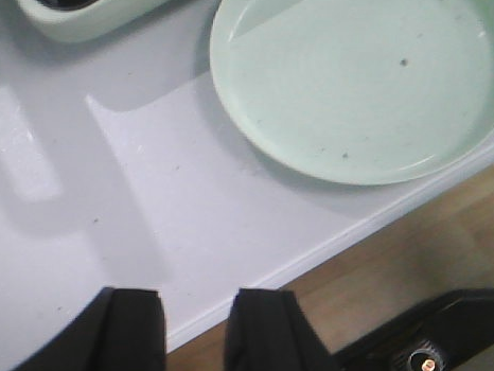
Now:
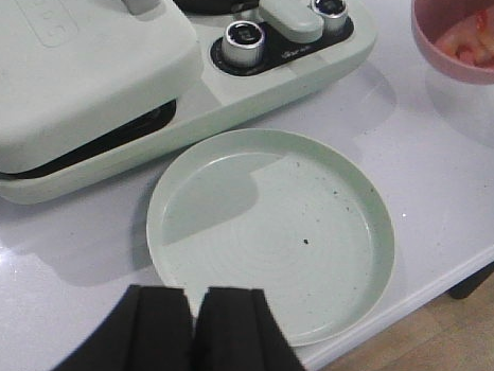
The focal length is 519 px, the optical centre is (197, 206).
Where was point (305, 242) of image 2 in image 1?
[404, 63]
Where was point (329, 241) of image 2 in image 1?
[434, 58]
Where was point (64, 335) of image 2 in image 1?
[133, 184]
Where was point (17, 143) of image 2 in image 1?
out of view
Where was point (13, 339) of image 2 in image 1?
[83, 190]
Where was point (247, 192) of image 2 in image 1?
[331, 6]
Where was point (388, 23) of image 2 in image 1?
out of view
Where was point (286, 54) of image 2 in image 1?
out of view
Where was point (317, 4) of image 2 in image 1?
out of view
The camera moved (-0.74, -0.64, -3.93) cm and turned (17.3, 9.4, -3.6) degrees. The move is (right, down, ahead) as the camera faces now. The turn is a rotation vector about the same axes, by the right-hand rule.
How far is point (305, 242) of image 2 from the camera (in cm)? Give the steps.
Same point in image 1: (404, 63)
Lens distortion: small
Corrected for the turn = (404, 63) rotated by (-17.3, -9.4, 3.6) degrees = (308, 236)
Parallax in y = 236 - 242 = -6 px, too small to triangulate
Estimated depth ~ 39.8 cm
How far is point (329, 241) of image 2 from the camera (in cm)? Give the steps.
Same point in image 1: (434, 58)
Lens distortion: small
Corrected for the turn = (434, 58) rotated by (-17.3, -9.4, 3.6) degrees = (334, 234)
Parallax in y = 234 - 241 = -7 px, too small to triangulate
Estimated depth ~ 39.9 cm
